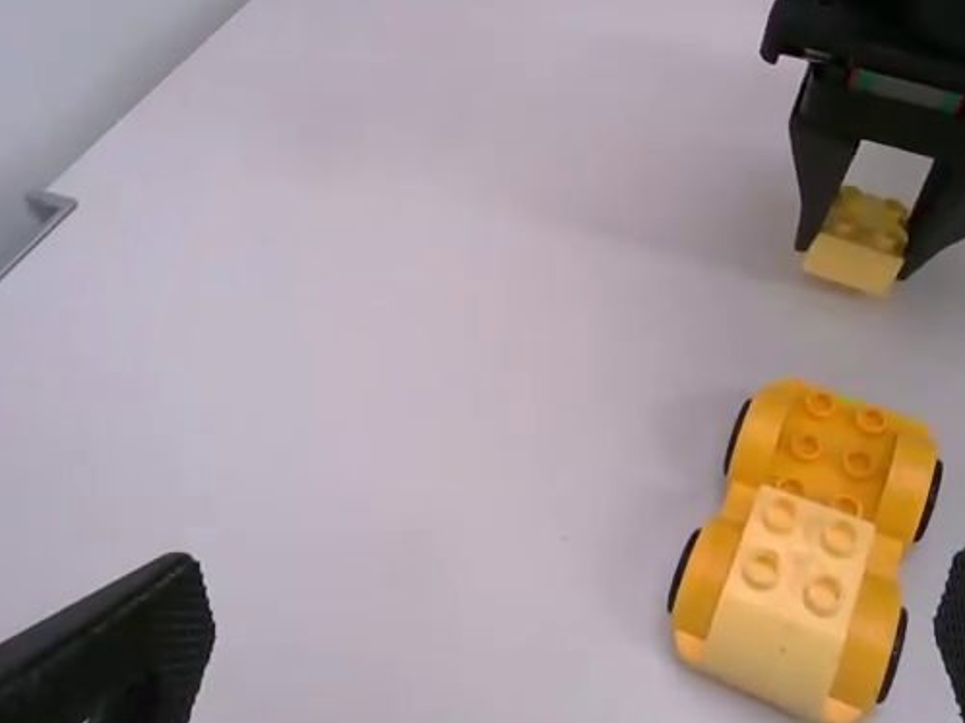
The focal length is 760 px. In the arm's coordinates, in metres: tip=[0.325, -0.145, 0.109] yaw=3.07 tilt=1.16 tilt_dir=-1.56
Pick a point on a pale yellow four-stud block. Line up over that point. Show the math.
Pale yellow four-stud block: at (789, 580)
Spot straight below the gripper: below the picture
Error right in the picture ≈ 0.035 m
Error up in the picture ≈ 0.038 m
Picture right, in the arm's axes = (cos(yaw), sin(yaw)) = (cos(3.07), sin(3.07)) = (-0.997, 0.072)
Picture up, in the arm's axes = (-sin(yaw), cos(yaw)) = (-0.072, -0.997)
Move = error right · picture right + error up · picture up = 0.035 · (-0.997, 0.072) + 0.038 · (-0.072, -0.997) = (-0.038, -0.035) m
Goal = tip + move = (0.325, -0.145) + (-0.038, -0.035) = (0.287, -0.180) m
Length of the move = √((-0.038)² + (-0.035)²) = 0.052 m
Already lined up (within 0.02 m)? 0.052 ≥ 0.02, so no
